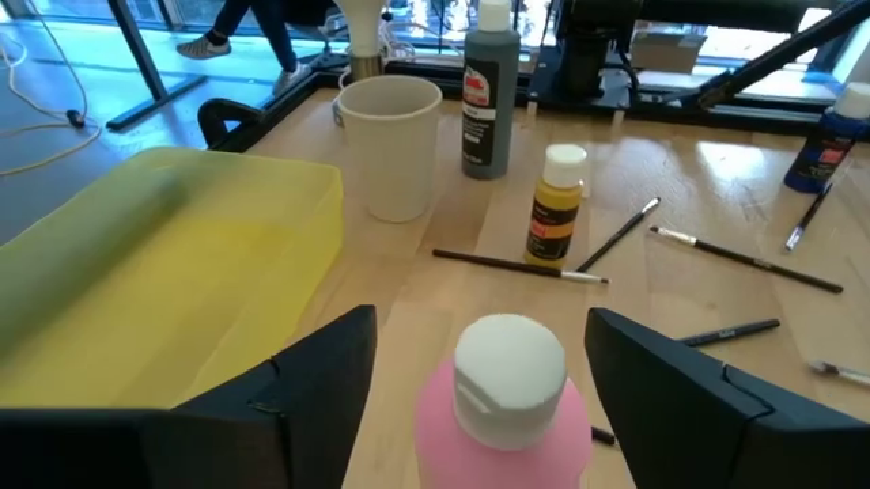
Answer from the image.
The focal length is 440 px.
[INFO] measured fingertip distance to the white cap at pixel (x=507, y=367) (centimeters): 1.2
